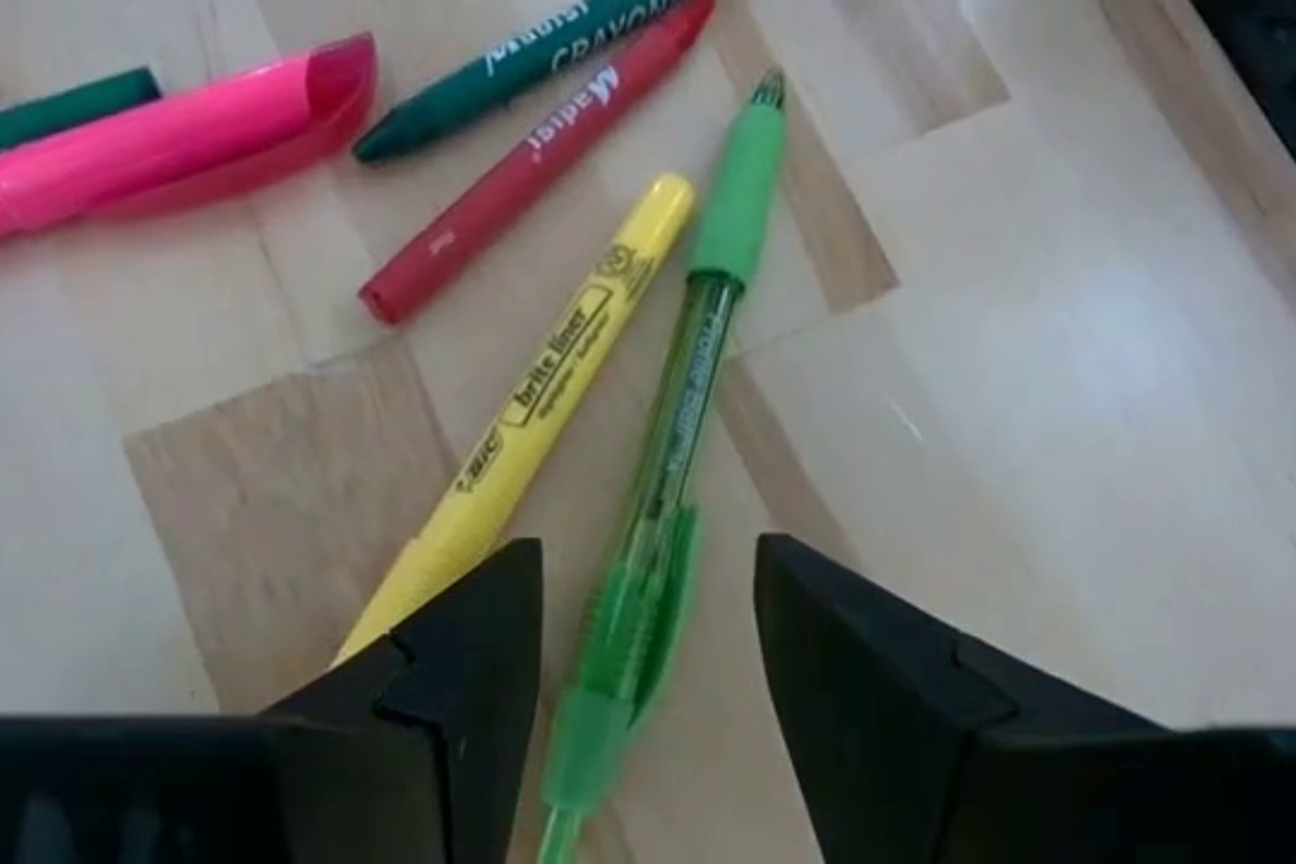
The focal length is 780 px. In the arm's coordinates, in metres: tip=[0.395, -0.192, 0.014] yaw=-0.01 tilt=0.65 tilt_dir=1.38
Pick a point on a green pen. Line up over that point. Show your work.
Green pen: pixel (654, 519)
Going straight down, the gripper lands at: (642, 582)
Error right in the image ~ 0.003 m
Error up in the image ~ 0.009 m
Image right, in the arm's axes = (cos(yaw), sin(yaw)) = (cos(-0.01), sin(-0.01)) = (1.000, -0.010)
Image up, in the arm's axes = (-sin(yaw), cos(yaw)) = (0.010, 1.000)
Move = error right * image right + error up * image up = 0.003 * (1.000, -0.010) + 0.009 * (0.010, 1.000) = (0.003, 0.009) m
New position = tip + move = (0.395, -0.192) + (0.003, 0.009) = (0.398, -0.183) m
Distance to move = sqrt(0.003**2 + 0.009**2) = 0.009 m
Lined up to begin with (within 0.02 m)? 0.009 < 0.02, so yes
